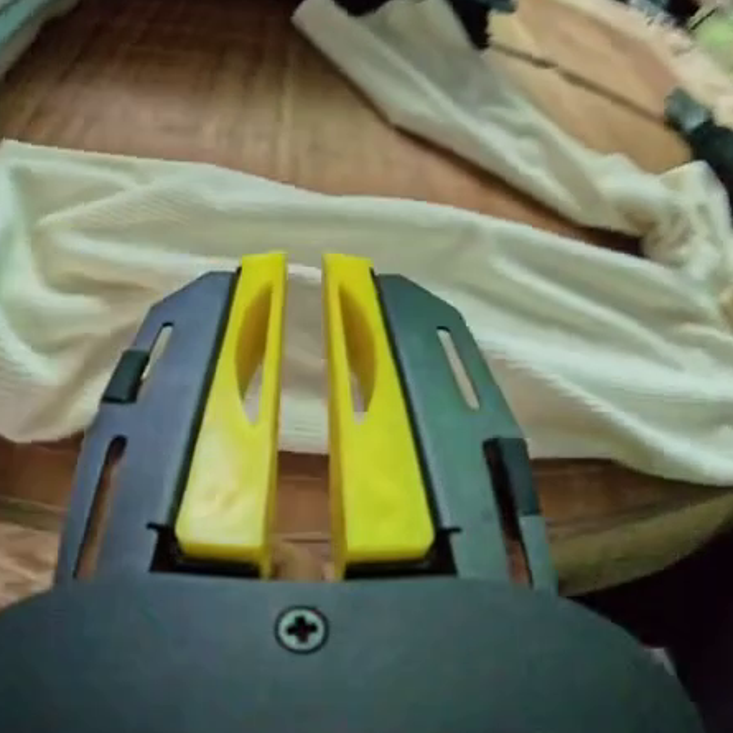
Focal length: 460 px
What is the depth value of point (x=493, y=300) in centimetres? Roughly is fine.

37

Is point (x=702, y=170) located more distant from the camera compared to point (x=379, y=511)? Write 1 for yes and 0 for no.

1

Give me the range from the camera to point (x=378, y=524). Report lengths in centimetres. Roughly is fine.

7

Estimate how far from the lens point (x=447, y=447) is. Report lengths in centimetres. Roughly is fine.

8

What distance separates point (x=448, y=210) from the camera in centimetres? Roughly is fine.

34

Depth estimate for point (x=116, y=38), please. Report lengths in centimetres. Roughly is fine.

36

What is the true 3D distance from point (x=448, y=210) to point (x=447, y=447) in centimetres? Roughly is fine.

30

Find the real distance, not the image one, between point (x=378, y=524) and point (x=702, y=170). Report lengths in centimetres. Roughly is fine.

78

